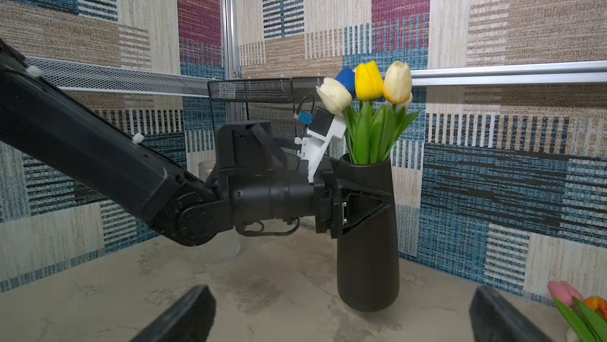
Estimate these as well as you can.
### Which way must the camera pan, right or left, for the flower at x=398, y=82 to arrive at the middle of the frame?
right

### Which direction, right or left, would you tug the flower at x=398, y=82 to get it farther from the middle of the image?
right

